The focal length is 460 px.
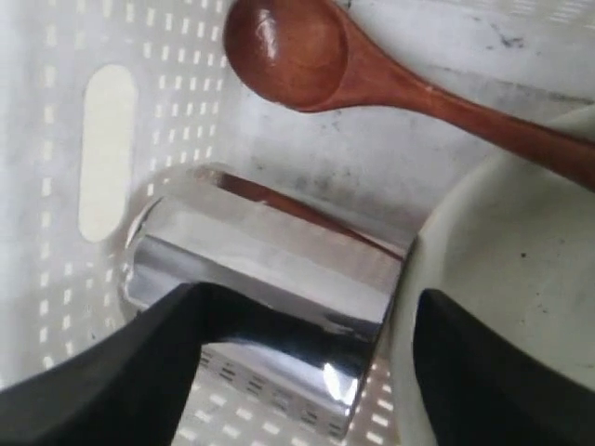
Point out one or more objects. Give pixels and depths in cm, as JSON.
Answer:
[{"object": "white bowl", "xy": [501, 250], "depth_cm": 14.9}, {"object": "reddish-brown spoon", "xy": [307, 45], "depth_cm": 15.0}, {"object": "shiny steel cup", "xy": [259, 250], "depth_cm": 13.3}]

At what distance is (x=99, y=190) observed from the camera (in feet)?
0.446

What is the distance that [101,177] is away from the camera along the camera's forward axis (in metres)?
0.135

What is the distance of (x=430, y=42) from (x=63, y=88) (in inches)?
4.18

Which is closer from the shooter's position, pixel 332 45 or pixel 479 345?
pixel 479 345

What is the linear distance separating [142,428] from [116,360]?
14 millimetres

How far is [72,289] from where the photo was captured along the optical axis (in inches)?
5.55

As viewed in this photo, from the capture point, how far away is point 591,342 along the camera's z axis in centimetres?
14.6

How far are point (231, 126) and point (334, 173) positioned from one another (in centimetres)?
4.3

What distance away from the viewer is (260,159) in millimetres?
179

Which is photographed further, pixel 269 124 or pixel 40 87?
pixel 269 124

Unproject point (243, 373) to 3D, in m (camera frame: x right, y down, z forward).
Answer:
(-0.016, 0.051, 0.138)

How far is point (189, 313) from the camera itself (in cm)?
10.6

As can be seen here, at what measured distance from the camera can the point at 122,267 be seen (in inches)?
5.68

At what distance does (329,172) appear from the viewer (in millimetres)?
169

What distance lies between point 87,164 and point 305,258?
0.066 meters

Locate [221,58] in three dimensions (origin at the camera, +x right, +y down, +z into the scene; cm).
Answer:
(-2.6, -5.0, 15.7)

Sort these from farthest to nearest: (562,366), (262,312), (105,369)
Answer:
(562,366) > (262,312) > (105,369)
